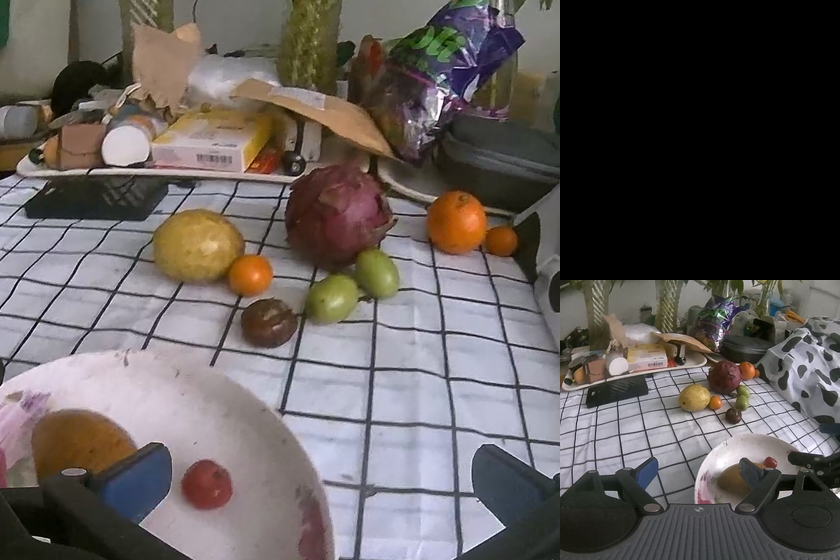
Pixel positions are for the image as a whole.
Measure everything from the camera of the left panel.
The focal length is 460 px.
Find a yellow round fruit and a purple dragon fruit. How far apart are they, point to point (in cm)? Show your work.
Yellow round fruit: pixel (198, 244), depth ≈ 28.9 cm
Purple dragon fruit: pixel (337, 215), depth ≈ 30.3 cm
Difference in the image plane ≈ 9.4 cm
Depth difference = 30.3 - 28.9 = 1.4 cm
Total distance = √(difference in the image plane² + depth difference²) = √(9.4² + 1.4²) = 9.5 cm
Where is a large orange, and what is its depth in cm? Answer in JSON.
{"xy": [456, 221], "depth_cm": 34.9}
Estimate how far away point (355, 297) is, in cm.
29.4
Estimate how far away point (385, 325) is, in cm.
30.3
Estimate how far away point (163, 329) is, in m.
0.286
